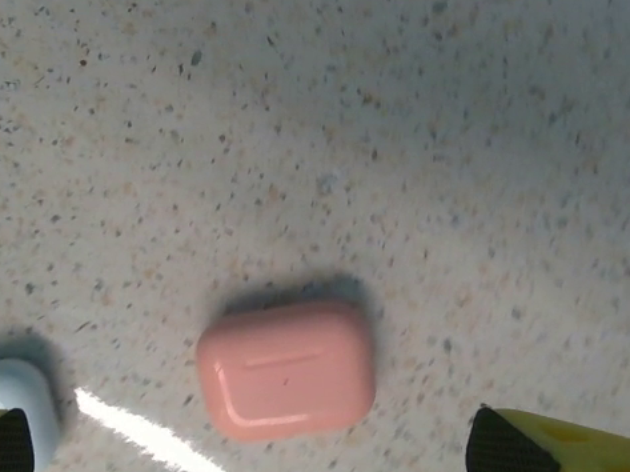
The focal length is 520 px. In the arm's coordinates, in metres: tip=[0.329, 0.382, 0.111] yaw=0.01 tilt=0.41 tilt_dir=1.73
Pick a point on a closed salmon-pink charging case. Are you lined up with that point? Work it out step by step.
Closed salmon-pink charging case: pixel (285, 370)
Going straight down, the gripper lands at: (262, 332)
Offset right in the image ≈ 0.008 m
Offset up in the image ≈ -0.012 m
Image right, in the arm's axes = (cos(yaw), sin(yaw)) = (cos(0.01), sin(0.01)) = (1.000, 0.010)
Image up, in the arm's axes = (-sin(yaw), cos(yaw)) = (-0.010, 1.000)
Move = offset right * image right + offset up * image up = 0.008 * (1.000, 0.010) + (-0.012) * (-0.010, 1.000) = (0.008, -0.012) m
Target = tip + move = (0.329, 0.382) + (0.008, -0.012) = (0.337, 0.370) m
Distance to move = sqrt(0.008^2 + (-0.012)^2) = 0.014 m
Lined up (within 0.02 m)? 0.014 < 0.02, so yes
